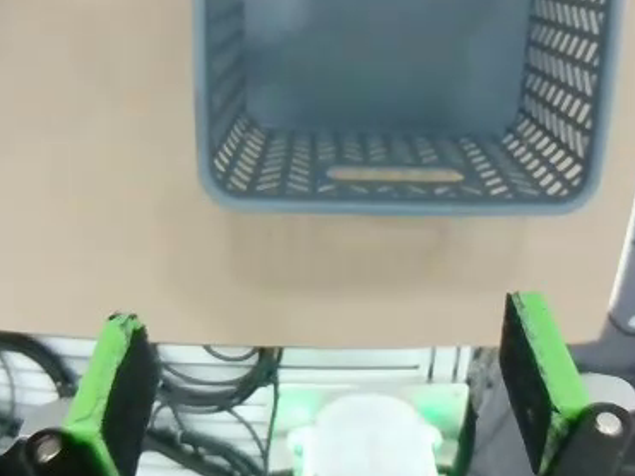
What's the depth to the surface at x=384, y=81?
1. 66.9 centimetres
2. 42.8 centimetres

2. 42.8 centimetres

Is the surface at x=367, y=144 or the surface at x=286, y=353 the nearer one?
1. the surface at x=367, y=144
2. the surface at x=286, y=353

1. the surface at x=367, y=144

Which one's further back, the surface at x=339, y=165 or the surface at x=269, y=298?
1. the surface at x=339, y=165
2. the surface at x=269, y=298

2. the surface at x=269, y=298

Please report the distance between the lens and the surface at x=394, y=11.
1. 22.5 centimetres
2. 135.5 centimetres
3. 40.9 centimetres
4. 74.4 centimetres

3. 40.9 centimetres

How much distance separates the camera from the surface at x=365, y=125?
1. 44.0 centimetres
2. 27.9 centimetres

1. 44.0 centimetres

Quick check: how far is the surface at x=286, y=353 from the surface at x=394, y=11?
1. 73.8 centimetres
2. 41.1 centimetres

2. 41.1 centimetres

